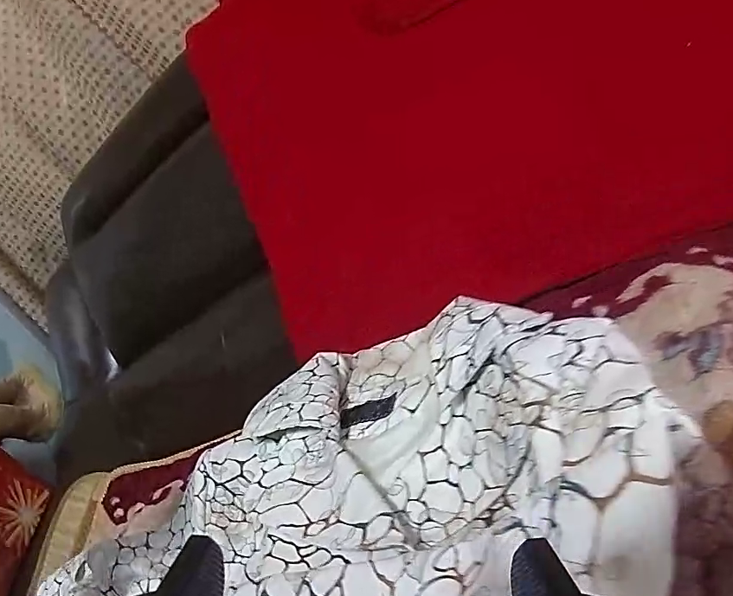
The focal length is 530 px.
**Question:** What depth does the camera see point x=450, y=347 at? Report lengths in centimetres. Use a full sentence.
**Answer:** Point x=450, y=347 is at a depth of 38.4 centimetres.

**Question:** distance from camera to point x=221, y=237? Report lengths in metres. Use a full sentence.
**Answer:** Point x=221, y=237 appears at a camera distance of 0.686 metres.

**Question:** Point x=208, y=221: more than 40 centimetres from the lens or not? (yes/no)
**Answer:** yes

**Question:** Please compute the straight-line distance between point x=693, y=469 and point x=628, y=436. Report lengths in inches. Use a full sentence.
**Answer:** Point x=693, y=469 and point x=628, y=436 sit about 2.0 inches from each other.

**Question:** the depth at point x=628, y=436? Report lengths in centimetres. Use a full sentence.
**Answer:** Point x=628, y=436 sits 20.9 centimetres from the camera.

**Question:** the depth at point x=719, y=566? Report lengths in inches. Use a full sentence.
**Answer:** The depth of point x=719, y=566 is 6.7 inches.

